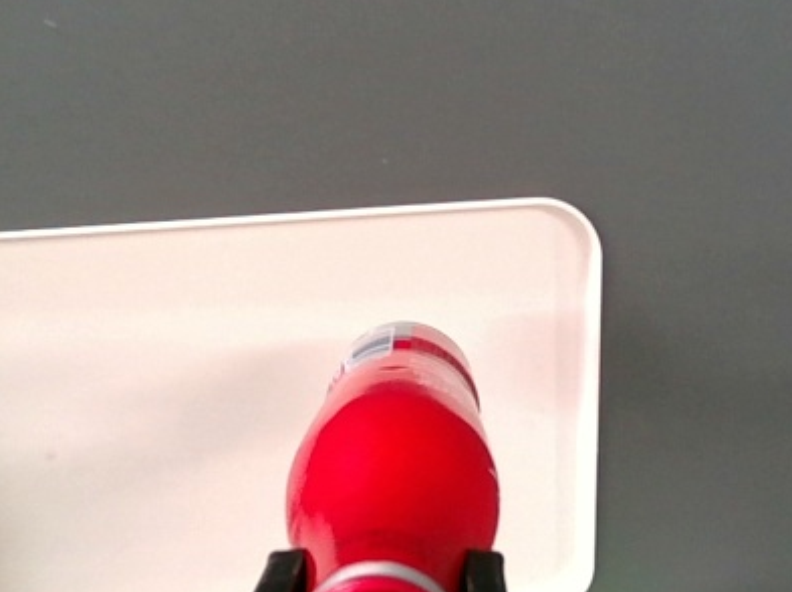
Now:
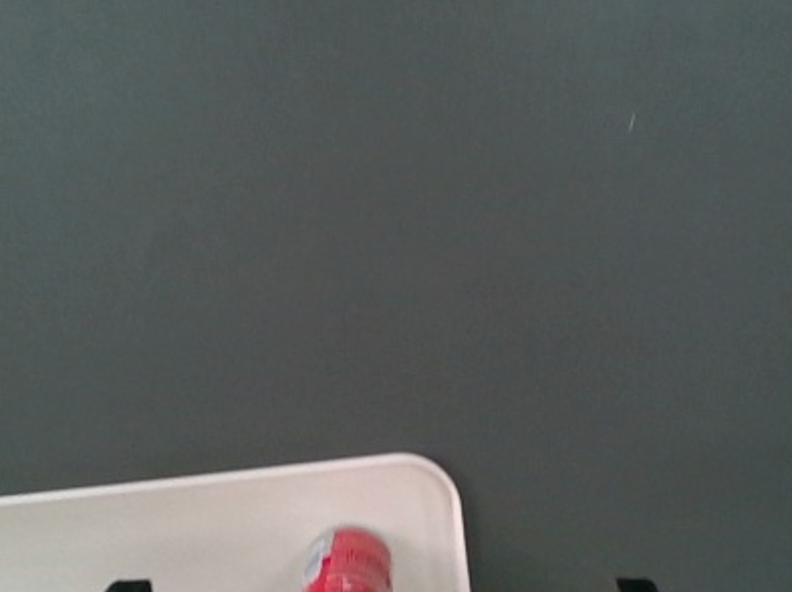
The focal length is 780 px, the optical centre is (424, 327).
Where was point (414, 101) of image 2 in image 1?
out of view
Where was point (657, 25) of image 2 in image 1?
out of view
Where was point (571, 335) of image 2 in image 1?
[731, 71]
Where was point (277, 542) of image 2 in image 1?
[385, 292]
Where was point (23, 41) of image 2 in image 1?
out of view
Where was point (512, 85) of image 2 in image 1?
out of view
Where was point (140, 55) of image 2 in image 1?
out of view
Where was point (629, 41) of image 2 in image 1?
out of view
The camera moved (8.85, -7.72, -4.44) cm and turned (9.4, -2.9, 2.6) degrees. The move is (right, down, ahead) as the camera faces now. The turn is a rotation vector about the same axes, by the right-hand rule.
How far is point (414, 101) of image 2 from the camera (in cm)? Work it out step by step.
In image 1: out of view, so can't triangulate
Estimated depth ≈ 41.9 cm
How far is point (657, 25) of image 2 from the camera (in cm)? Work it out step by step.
In image 1: out of view, so can't triangulate
Estimated depth ≈ 42.0 cm
